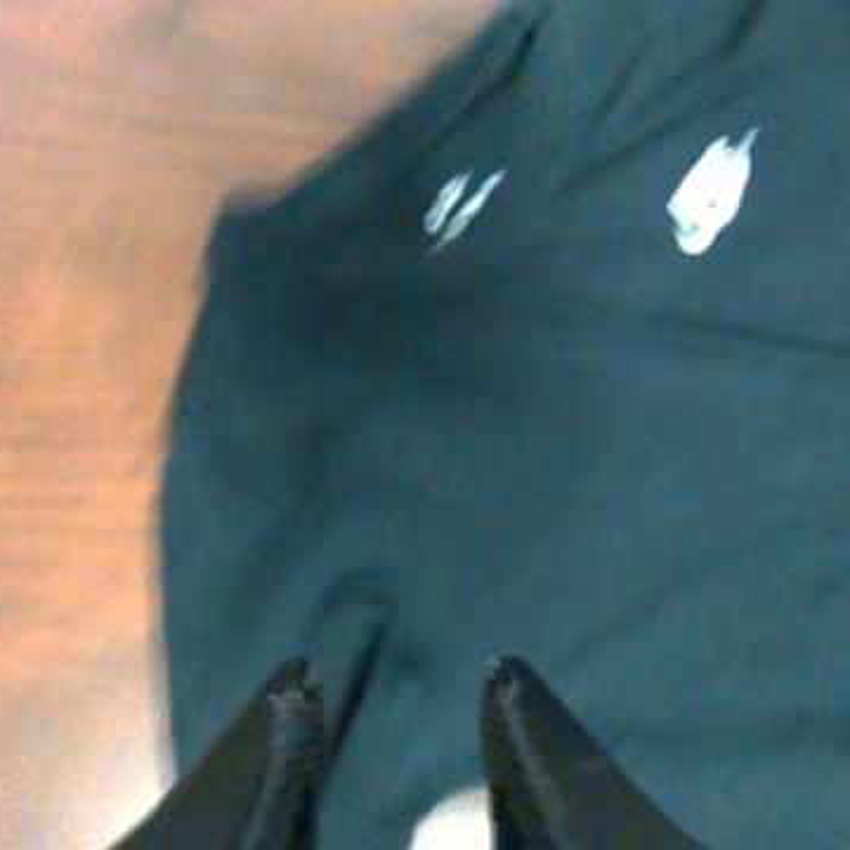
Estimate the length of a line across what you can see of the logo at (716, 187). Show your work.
Actual size ≈ 2.4 cm
Edge pixels: (692, 171), (739, 202)
Apparent size = √((739 - 692)² + (202 - 171)²) = 56 px
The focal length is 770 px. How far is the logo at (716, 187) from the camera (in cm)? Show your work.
Depth = focal length × actual size / apparent size = 770 × 2.4 / 56 = 33.0 cm
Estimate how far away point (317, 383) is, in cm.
28.9
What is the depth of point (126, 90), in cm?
30.5
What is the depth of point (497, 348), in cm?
29.9
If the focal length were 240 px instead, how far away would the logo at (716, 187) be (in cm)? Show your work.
Depth = focal length × actual size / apparent size = 240 × 2.4 / 56 = 10.3 cm
